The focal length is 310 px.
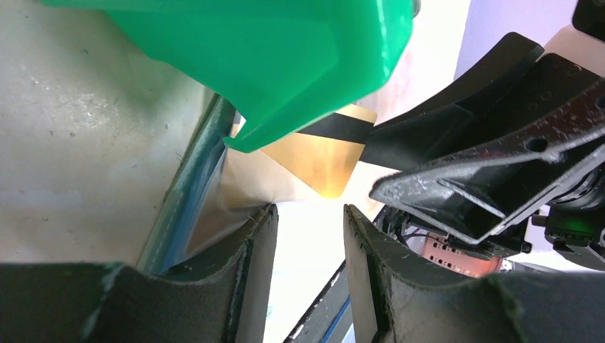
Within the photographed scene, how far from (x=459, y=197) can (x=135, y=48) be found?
16.6 cm

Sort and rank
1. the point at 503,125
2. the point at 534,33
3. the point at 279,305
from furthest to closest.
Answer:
the point at 534,33 > the point at 279,305 > the point at 503,125

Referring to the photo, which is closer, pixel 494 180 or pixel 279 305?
pixel 494 180

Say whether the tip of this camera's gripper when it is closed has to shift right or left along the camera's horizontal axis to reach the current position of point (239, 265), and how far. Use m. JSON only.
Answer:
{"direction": "left", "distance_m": 0.018}

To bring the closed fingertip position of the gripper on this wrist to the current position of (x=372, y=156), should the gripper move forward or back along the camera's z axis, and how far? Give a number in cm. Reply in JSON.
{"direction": "forward", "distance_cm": 3.6}

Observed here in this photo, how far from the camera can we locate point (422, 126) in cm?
18.0

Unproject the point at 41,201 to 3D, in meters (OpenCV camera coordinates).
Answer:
(-0.069, 0.008, 0.079)

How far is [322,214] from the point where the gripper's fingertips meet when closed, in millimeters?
84

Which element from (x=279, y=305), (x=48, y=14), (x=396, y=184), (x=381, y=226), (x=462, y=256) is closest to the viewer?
(x=48, y=14)

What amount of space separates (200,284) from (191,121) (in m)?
0.076

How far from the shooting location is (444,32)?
408 millimetres

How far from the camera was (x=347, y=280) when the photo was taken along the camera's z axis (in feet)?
1.072

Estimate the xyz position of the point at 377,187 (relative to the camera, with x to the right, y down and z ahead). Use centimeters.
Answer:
(3.4, 0.8, 15.1)

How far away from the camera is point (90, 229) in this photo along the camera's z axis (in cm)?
9.1

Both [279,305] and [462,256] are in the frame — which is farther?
[462,256]

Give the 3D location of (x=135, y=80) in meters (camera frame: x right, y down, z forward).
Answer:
(-0.051, -0.027, 0.091)

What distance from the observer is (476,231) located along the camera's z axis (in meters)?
0.179

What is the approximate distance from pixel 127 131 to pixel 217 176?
42 mm

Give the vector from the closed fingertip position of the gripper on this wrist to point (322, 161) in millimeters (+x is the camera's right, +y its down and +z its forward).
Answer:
(8, -24, 12)

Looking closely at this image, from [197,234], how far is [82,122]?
2.42 inches

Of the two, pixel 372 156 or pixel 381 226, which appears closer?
pixel 372 156

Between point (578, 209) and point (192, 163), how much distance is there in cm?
27.3

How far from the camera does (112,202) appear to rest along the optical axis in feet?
0.311

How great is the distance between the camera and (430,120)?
0.585 feet

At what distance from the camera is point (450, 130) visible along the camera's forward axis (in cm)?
18.7

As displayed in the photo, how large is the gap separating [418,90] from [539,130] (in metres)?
0.243

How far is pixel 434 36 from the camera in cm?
37.0
